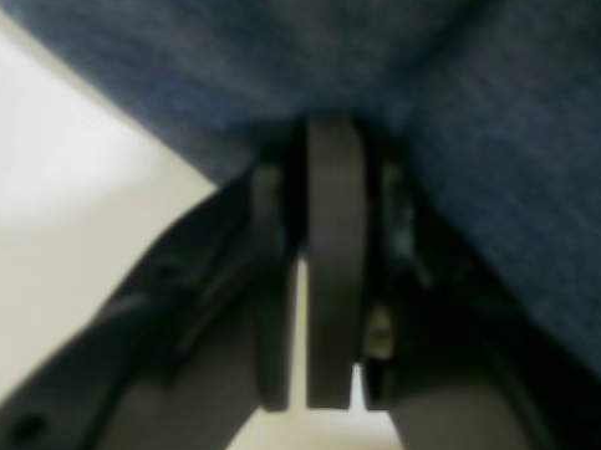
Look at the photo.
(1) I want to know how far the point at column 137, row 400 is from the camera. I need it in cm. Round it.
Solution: 7 cm
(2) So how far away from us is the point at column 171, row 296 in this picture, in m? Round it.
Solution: 0.08 m
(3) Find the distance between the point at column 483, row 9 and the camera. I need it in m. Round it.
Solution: 0.11 m
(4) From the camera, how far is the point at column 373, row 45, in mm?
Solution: 105 mm
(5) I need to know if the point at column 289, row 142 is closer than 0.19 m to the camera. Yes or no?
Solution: yes
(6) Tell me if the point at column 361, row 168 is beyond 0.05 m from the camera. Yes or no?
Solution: yes
